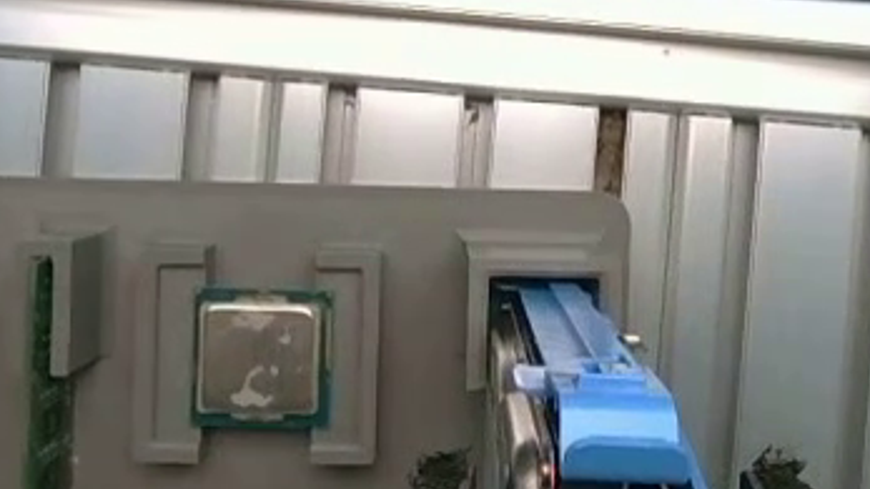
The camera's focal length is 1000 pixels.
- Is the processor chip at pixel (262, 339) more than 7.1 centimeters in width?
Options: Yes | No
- No
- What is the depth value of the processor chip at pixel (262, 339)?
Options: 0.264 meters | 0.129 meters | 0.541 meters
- 0.264 meters
